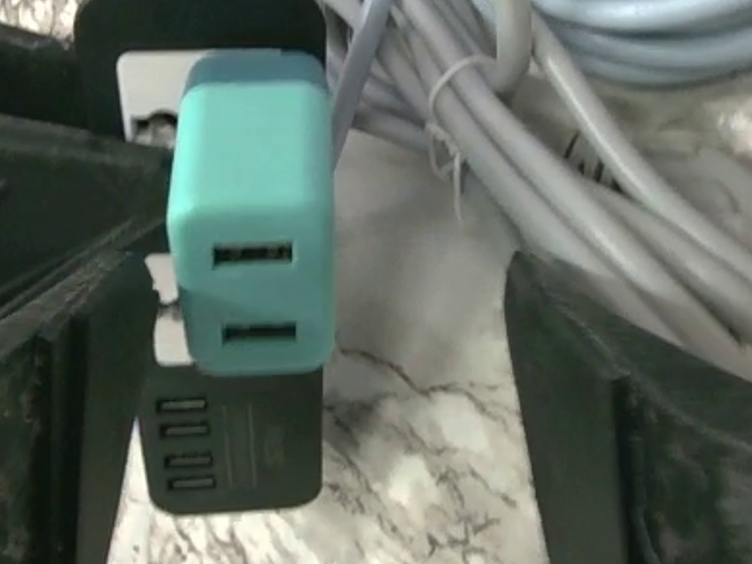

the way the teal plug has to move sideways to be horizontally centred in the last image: right.
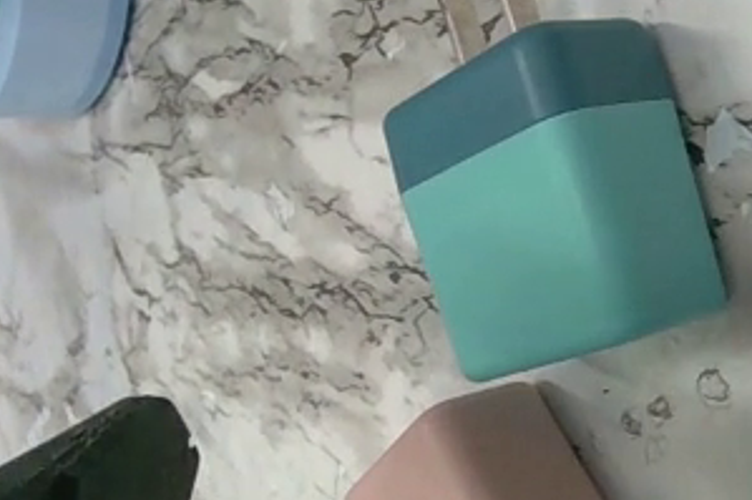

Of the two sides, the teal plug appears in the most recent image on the right.
